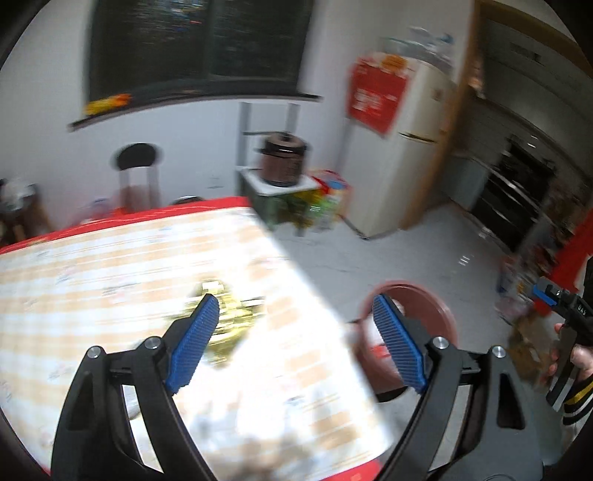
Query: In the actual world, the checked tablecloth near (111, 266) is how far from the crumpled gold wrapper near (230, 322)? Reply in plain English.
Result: A straight line from the checked tablecloth near (111, 266) to the crumpled gold wrapper near (230, 322) would be 30.0 centimeters long.
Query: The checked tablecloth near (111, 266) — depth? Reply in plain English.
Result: The photo places the checked tablecloth near (111, 266) at a depth of 36.5 centimeters.
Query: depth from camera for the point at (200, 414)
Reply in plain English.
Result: The distance from the camera to the point at (200, 414) is 22.0 centimeters.
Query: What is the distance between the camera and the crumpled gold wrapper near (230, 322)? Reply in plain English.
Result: The crumpled gold wrapper near (230, 322) appears at a camera distance of 32.9 centimeters.
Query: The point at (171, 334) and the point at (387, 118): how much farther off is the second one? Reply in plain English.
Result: Along the optical axis, the point at (387, 118) is offset behind the point at (171, 334) by 115.2 centimeters.
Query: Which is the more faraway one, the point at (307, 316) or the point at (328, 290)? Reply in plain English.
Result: Of the pair the point at (307, 316) and the point at (328, 290), the one farther out is the point at (328, 290).
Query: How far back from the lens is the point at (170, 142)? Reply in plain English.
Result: The distance from the camera to the point at (170, 142) is 108.7 centimeters.
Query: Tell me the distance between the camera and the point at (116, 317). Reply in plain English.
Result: The point at (116, 317) has a depth from the camera of 29.2 centimeters.
